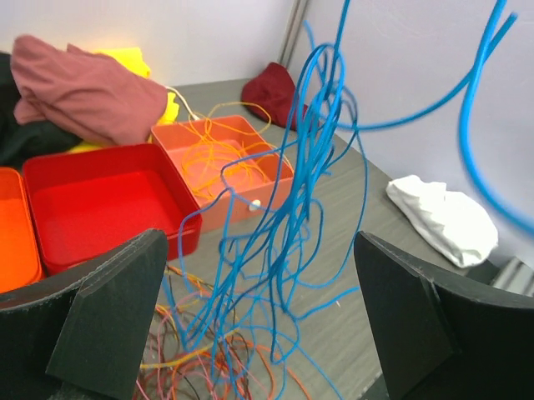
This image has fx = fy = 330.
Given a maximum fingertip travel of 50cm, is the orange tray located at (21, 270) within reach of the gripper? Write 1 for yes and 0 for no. 1
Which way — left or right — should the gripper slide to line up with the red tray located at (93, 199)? left
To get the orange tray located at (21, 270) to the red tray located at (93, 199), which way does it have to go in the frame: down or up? up
